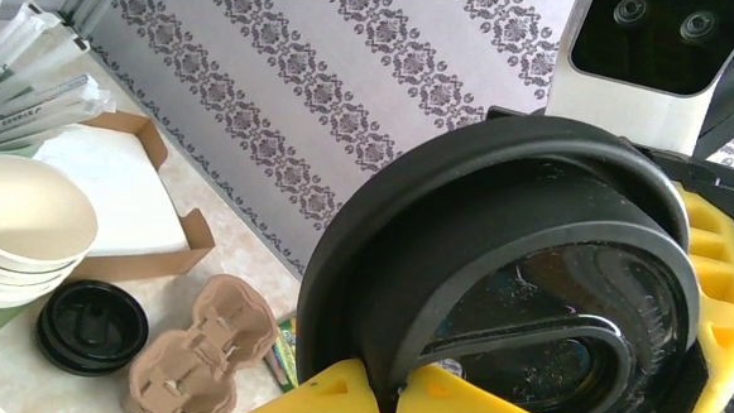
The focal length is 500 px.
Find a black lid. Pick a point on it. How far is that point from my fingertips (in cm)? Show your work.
Where the fingertips would meet: pixel (388, 391), depth ≈ 9.4 cm
Black lid: pixel (91, 325), depth ≈ 45.4 cm
Ahead = object depth − fingertip depth = 45.4 − 9.4 = 36.0 cm
Right of the fingertips ≈ -27.1 cm
Down from the fingertips ≈ 7.2 cm
Total distance = √(ahead² + right² + down²) = √(36.0² + (-27.1)² + 7.2²) = 45.6 cm
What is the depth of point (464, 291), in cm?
7.5
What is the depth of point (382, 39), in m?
0.713
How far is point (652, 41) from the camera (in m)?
0.143
